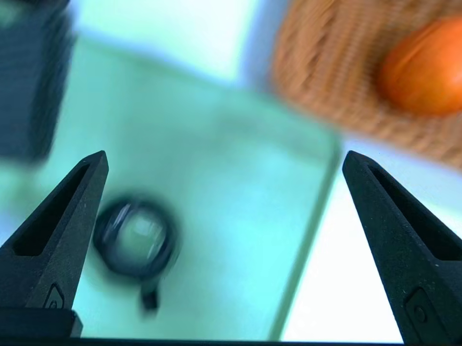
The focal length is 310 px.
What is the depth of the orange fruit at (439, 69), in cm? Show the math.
True size ≈ 6.8 cm
Edge pixels: (437, 21), (442, 115)
Size in pixels = √((442 − 437)² + (115 − 21)²) = 94 px
Depth = focal length × true size / size in pixels = 310 × 6.8 / 94 = 22.4 cm
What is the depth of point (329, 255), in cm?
27.8
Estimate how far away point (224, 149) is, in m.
0.29
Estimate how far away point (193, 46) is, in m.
0.31
